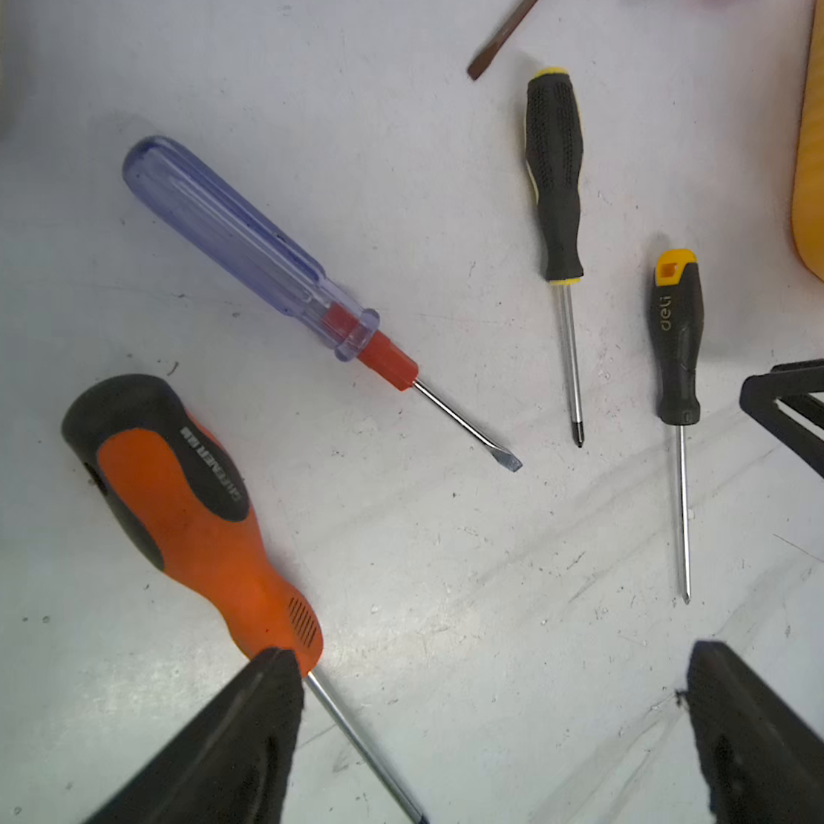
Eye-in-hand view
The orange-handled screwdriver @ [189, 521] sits 86 millimeters from the gripper's fingertips.
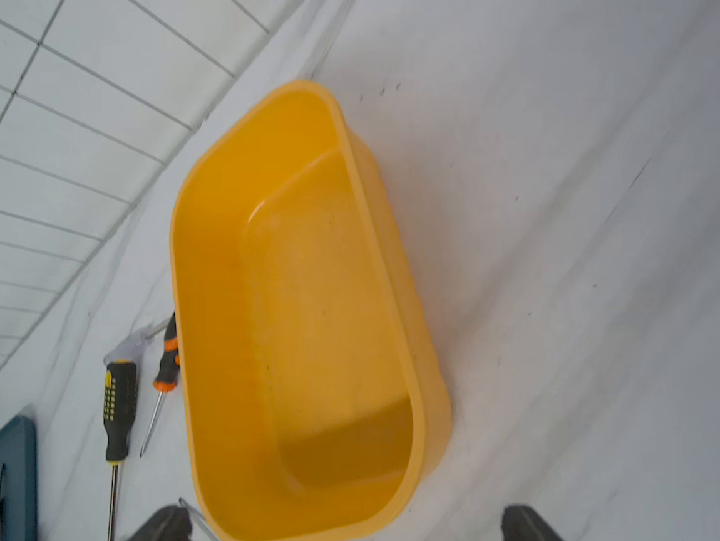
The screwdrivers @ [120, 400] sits 390 millimeters from the gripper's fingertips.
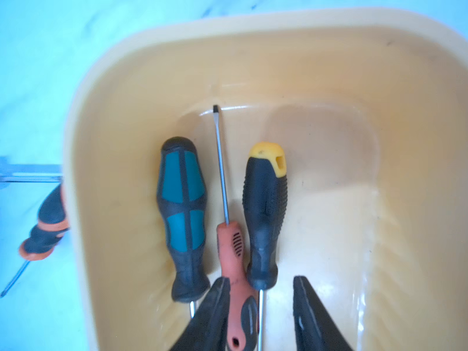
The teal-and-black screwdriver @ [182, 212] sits 60 millimeters from the gripper's fingertips.
